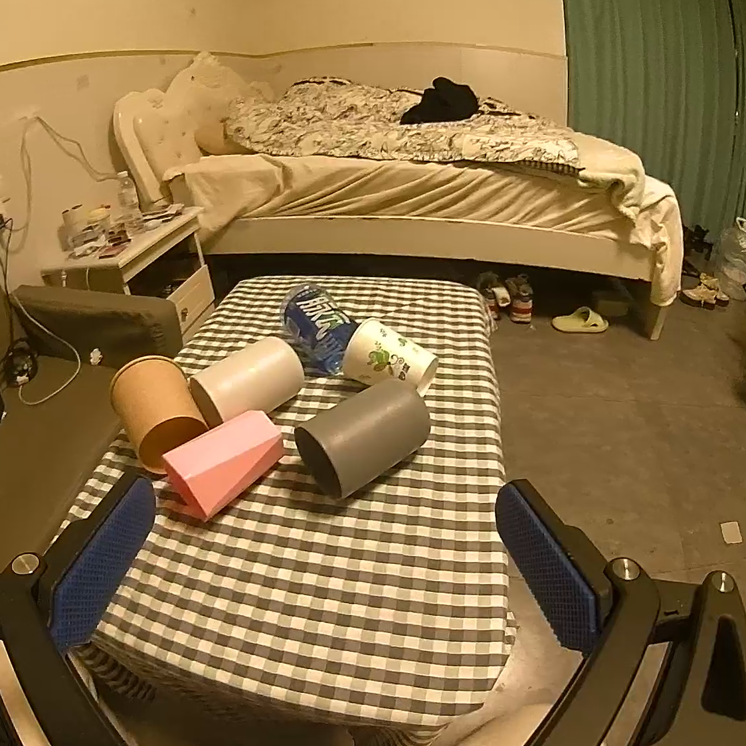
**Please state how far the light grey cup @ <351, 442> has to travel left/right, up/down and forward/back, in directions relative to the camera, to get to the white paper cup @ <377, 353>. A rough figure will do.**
Right: 0.03 m, then up: 0.07 m, then forward: 0.10 m.

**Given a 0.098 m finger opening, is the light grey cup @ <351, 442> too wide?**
No.

